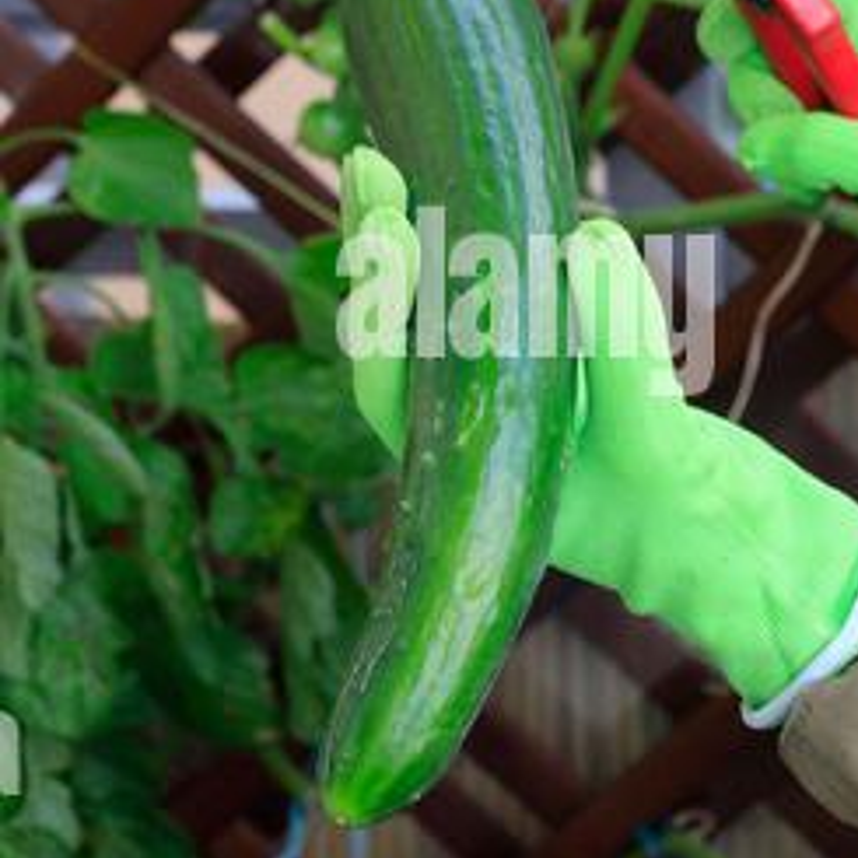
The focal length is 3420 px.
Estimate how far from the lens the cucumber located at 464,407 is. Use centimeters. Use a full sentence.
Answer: The distance from the camera to the cucumber located at 464,407 is 100.7 centimetres.
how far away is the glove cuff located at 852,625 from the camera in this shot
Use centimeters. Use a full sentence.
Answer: The glove cuff located at 852,625 has a depth from the camera of 105.2 centimetres.
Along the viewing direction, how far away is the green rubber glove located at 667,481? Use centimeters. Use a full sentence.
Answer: The image puts the green rubber glove located at 667,481 at a depth of 106.1 centimetres.
